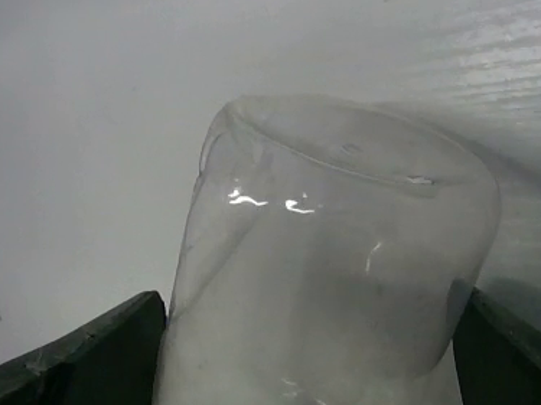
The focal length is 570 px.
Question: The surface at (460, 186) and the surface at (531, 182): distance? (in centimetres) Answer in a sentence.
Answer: Going straight from the surface at (460, 186) to the surface at (531, 182) covers 1.7 cm.

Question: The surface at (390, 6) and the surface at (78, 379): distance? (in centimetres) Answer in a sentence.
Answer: Going straight from the surface at (390, 6) to the surface at (78, 379) covers 11.9 cm.

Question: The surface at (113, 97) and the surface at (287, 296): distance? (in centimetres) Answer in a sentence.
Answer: Going straight from the surface at (113, 97) to the surface at (287, 296) covers 15.9 cm.

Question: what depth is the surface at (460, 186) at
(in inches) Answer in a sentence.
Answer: The distance from the camera to the surface at (460, 186) is 5.4 in.

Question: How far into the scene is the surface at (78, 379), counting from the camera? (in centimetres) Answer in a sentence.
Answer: Seen from the camera, the surface at (78, 379) lies at a depth of 9.8 cm.

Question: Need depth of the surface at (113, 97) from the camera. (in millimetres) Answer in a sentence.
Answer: The camera sees the surface at (113, 97) at a depth of 266 mm.

